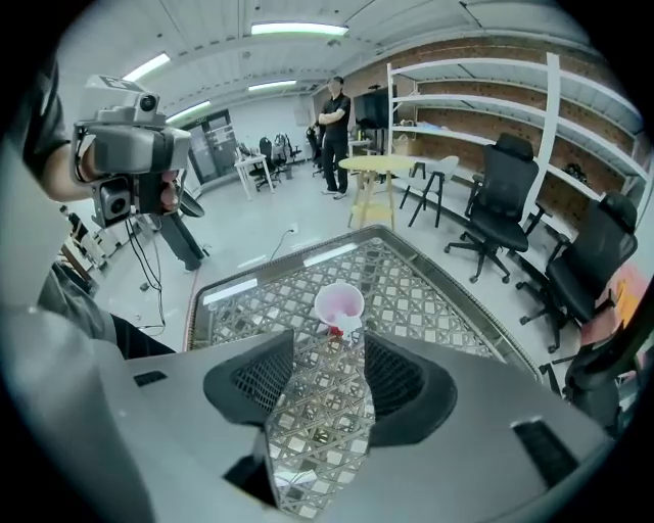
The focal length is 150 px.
Find the distance between the surface at 366,279 and the camera. Report lengths in centimeters. Roughly is fine. Digits only.
37
From where this photo was taken, how far away is the cup seen at 339,303, in centimeters? Roughly is fine. Digits only.
26
Relative to the camera, is the surface at 394,256 farther off than the surface at 455,225?
No
How far back from the lens is the surface at 203,296, in centimeters? Roughly is fine. Digits only.
36
What's the distance from my viewpoint to the surface at 395,178, in centimeters? Roughly is fine. Digits only.
272
depth of the surface at 299,237
Report lengths in centimeters. Roughly is fine. Digits only.
174
how far away is the surface at 184,242 from the camera in this shot
Report lengths in centimeters. Roughly is fine. Digits only.
136
